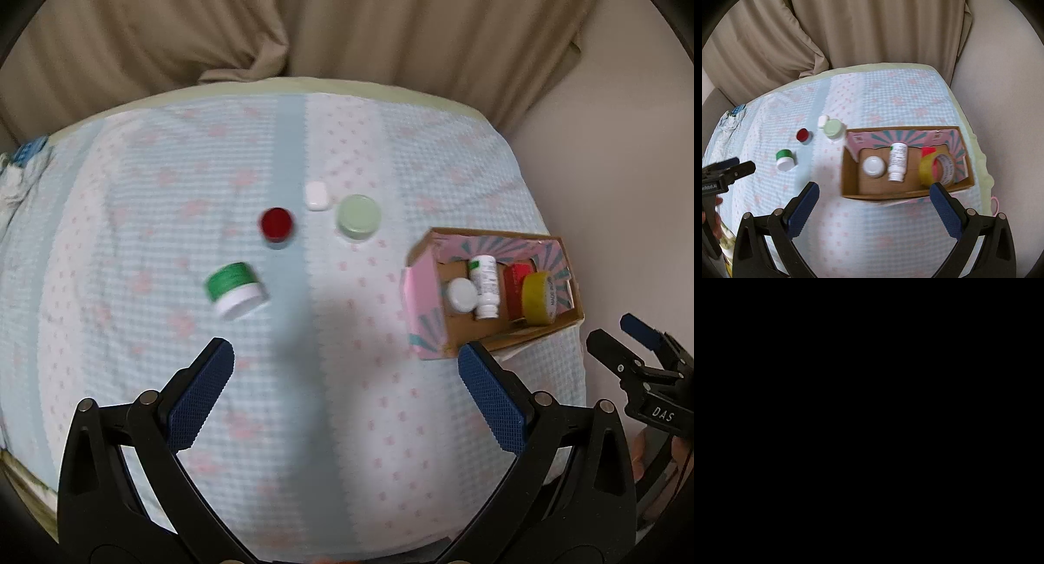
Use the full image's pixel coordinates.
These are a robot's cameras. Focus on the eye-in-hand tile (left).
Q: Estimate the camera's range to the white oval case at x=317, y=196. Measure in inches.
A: 16.9 inches.
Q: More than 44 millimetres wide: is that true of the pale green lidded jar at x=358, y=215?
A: Yes.
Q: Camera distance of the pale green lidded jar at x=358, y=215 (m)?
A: 0.405 metres.
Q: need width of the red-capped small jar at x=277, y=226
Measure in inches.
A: 2.1 inches.
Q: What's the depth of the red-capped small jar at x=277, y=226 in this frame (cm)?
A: 37.5 centimetres.
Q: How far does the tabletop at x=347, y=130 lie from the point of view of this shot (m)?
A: 0.513 metres.
